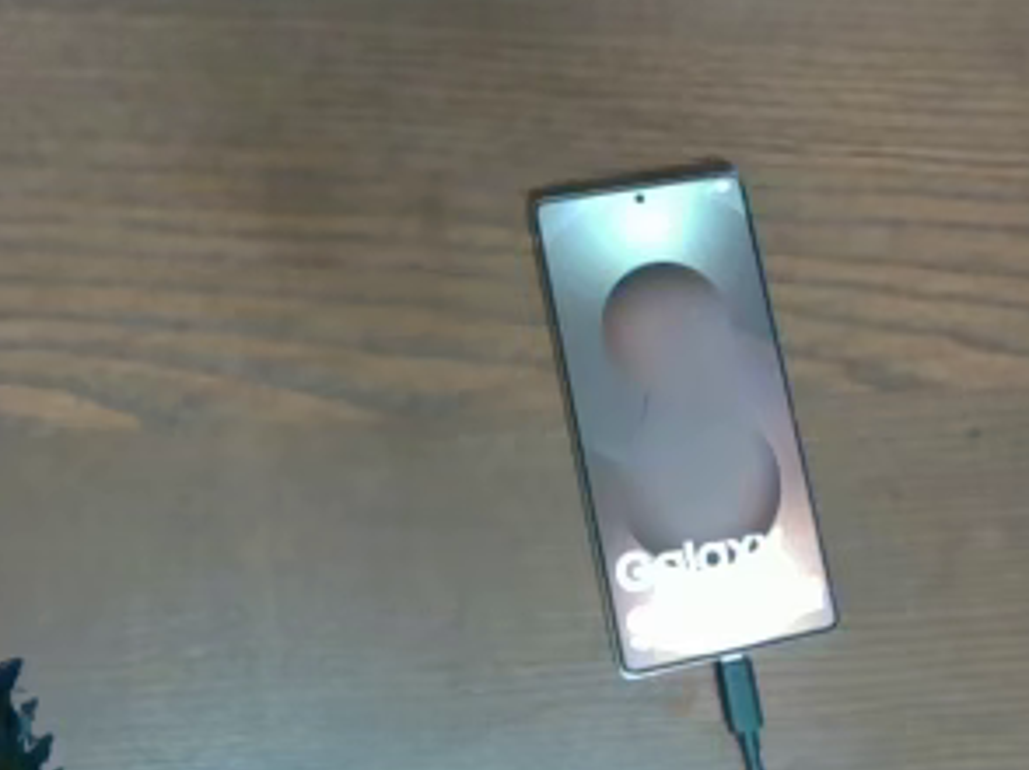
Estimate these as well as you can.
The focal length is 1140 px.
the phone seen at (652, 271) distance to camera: 391 millimetres
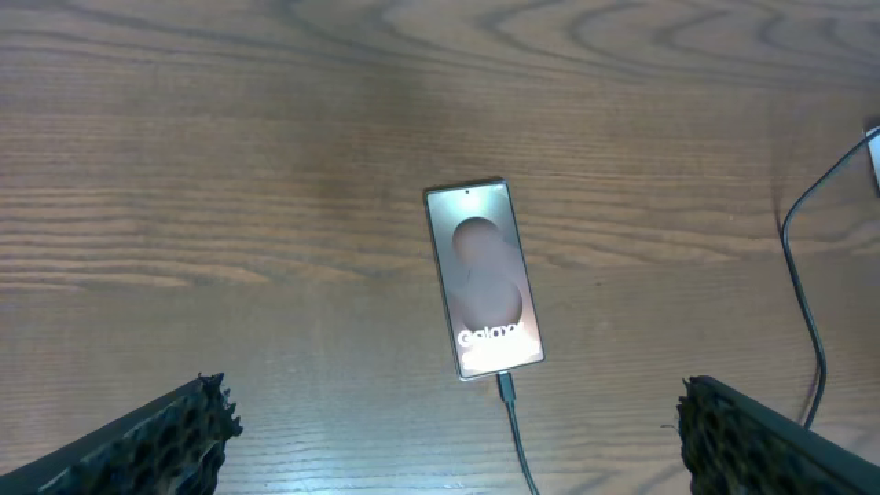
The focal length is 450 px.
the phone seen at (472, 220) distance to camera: 390 millimetres
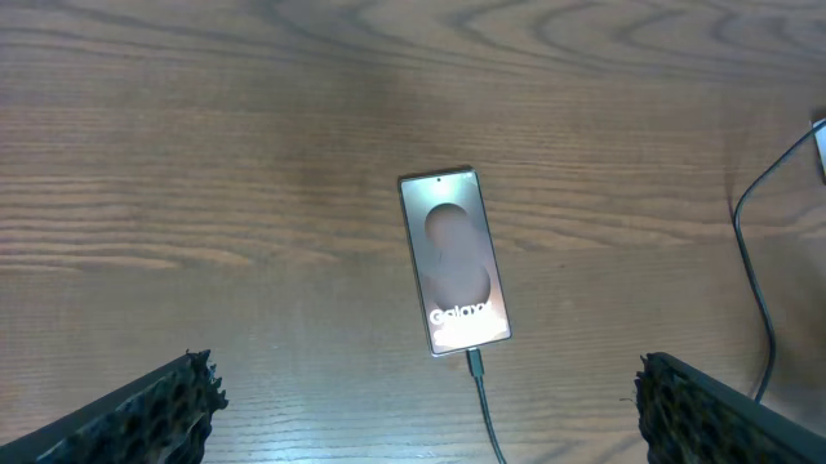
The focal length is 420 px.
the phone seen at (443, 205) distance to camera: 391 millimetres
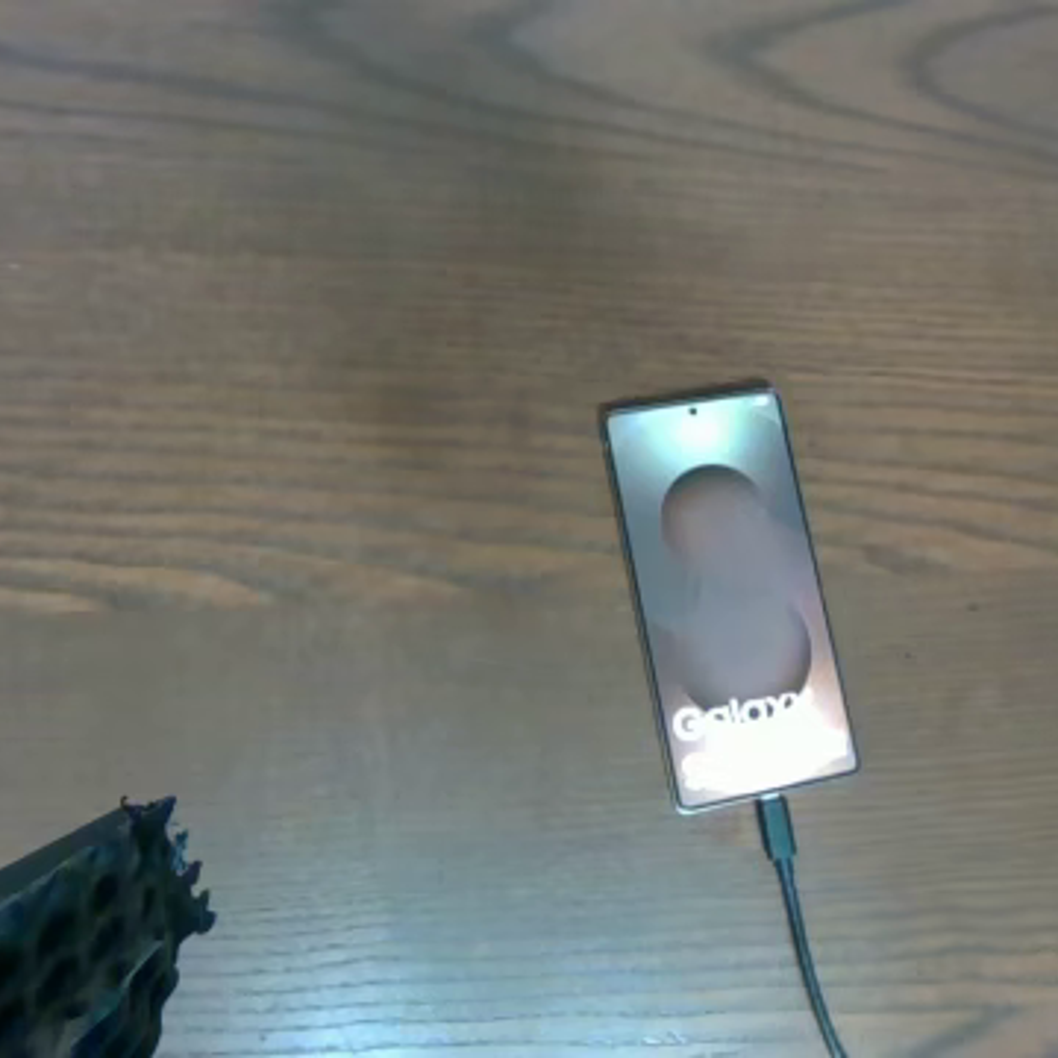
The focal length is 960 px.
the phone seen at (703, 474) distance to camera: 391 millimetres
